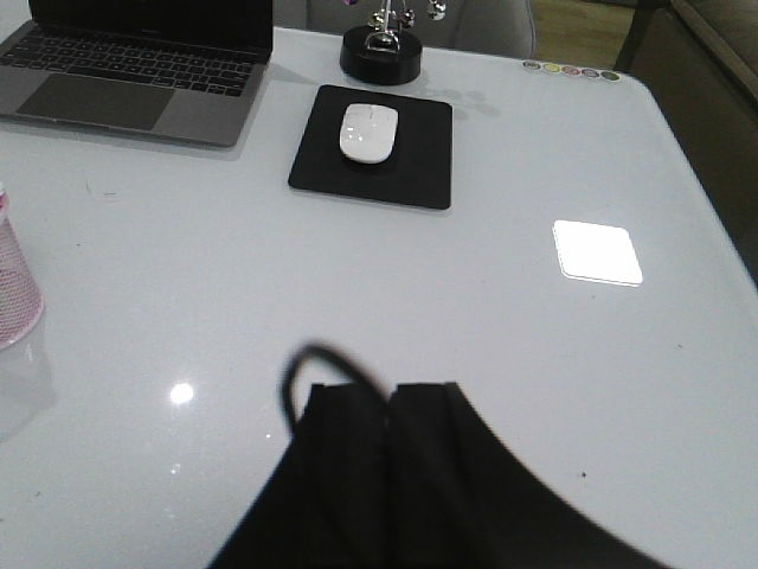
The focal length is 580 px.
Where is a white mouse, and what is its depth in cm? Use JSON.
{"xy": [370, 125], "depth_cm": 62.4}
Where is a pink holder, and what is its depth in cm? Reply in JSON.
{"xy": [21, 305], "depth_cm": 41.3}
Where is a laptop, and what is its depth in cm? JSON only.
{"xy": [156, 68], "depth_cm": 68.1}
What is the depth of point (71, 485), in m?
0.354
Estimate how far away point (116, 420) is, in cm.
38.6
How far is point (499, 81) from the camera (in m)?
0.774
